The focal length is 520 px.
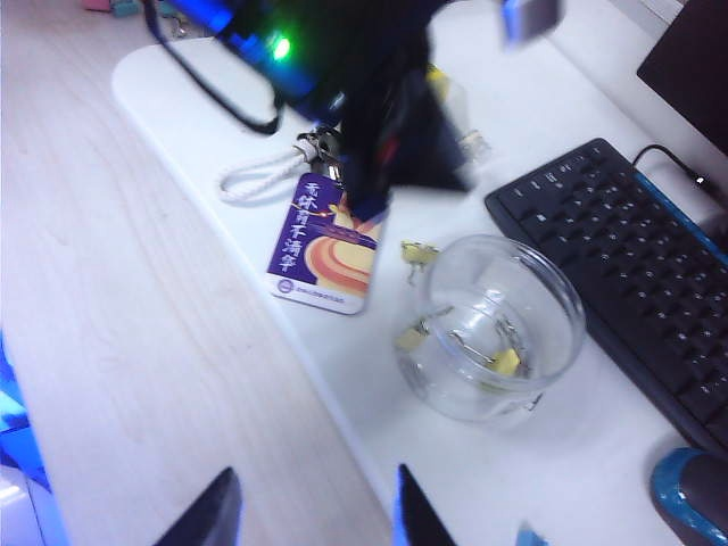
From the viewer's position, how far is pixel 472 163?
1.383ft

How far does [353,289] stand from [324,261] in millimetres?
29

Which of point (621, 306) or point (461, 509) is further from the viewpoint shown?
point (621, 306)

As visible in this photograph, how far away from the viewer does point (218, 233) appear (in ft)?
1.191

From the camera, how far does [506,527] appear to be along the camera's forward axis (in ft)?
0.965

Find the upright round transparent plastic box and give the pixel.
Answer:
(495, 330)

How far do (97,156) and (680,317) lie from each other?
1.563 feet

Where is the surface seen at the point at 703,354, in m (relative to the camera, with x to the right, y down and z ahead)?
(0.233, 0.058, 0.364)

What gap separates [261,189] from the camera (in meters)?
0.381

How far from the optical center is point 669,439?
349mm

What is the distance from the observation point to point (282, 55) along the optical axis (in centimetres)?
21.0

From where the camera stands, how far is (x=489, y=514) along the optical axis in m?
0.296

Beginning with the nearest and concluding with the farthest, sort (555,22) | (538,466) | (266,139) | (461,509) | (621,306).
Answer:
1. (555,22)
2. (461,509)
3. (538,466)
4. (621,306)
5. (266,139)

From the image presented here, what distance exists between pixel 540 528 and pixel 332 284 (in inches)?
7.58

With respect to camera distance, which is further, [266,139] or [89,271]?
[266,139]

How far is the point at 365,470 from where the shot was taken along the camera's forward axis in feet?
0.989

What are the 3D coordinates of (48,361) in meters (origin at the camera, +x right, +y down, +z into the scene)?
(-0.211, 0.059, 0.341)

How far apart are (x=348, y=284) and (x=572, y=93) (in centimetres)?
36.7
